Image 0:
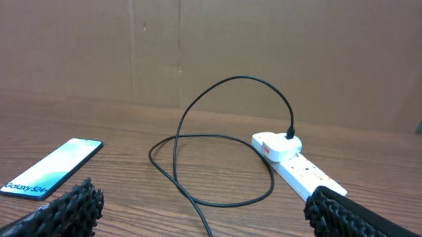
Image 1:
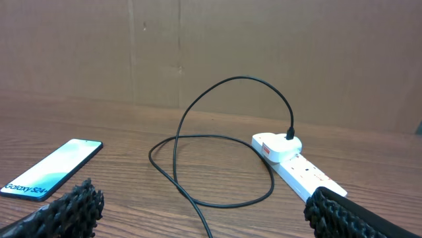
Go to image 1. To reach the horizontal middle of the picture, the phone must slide right.
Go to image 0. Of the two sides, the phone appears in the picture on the left.
